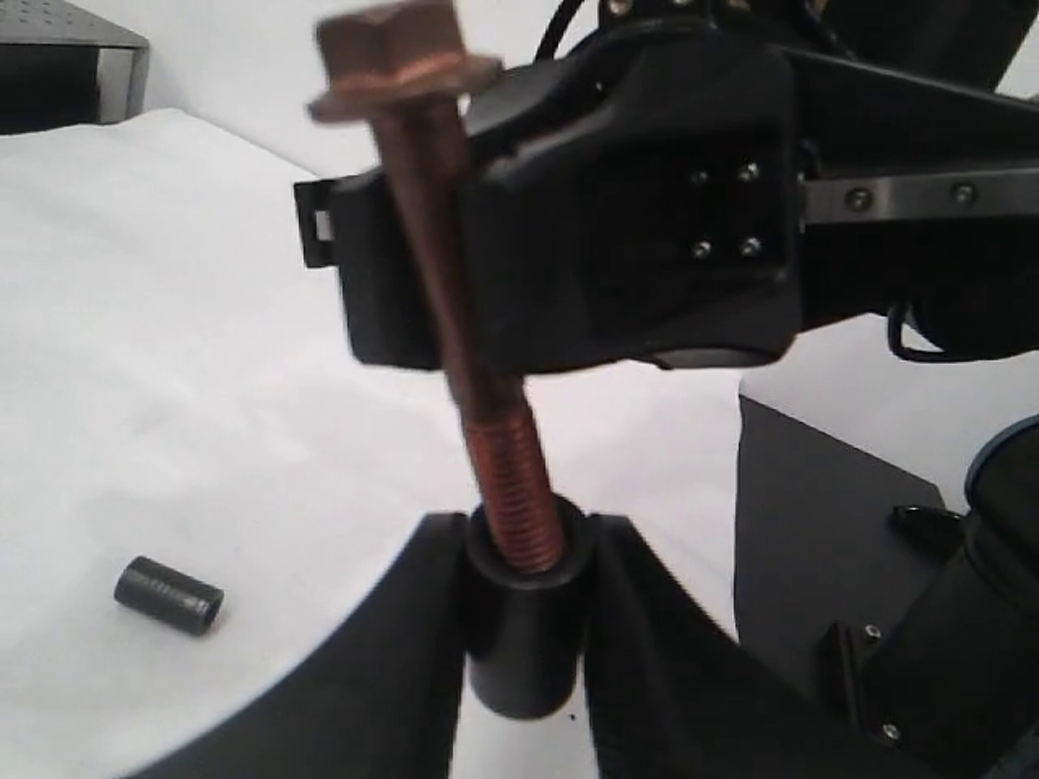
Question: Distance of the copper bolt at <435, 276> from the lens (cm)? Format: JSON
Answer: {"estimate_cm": 8.9}

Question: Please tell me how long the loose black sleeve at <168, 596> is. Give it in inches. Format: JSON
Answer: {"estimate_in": 1.4}

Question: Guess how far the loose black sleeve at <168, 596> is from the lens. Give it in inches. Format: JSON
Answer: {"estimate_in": 11.3}

